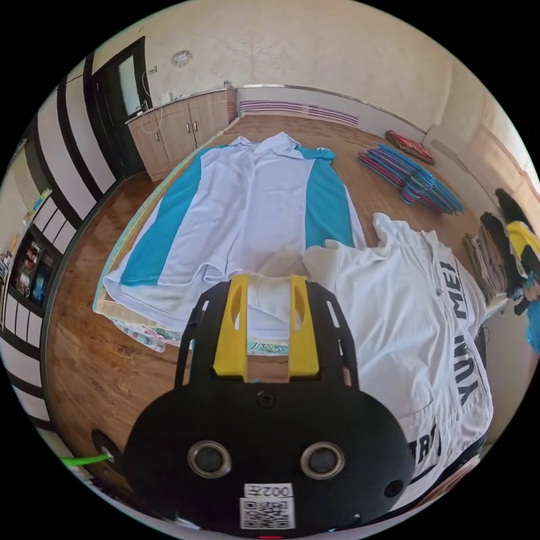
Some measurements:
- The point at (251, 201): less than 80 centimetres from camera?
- Yes
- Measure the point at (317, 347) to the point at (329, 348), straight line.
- 0.6 centimetres
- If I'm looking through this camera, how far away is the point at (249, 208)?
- 33.2 centimetres
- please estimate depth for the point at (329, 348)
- 6.7 centimetres
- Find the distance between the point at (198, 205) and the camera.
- 33.9 centimetres
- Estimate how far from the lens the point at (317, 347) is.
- 6.8 centimetres
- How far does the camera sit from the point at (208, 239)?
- 28.4 centimetres
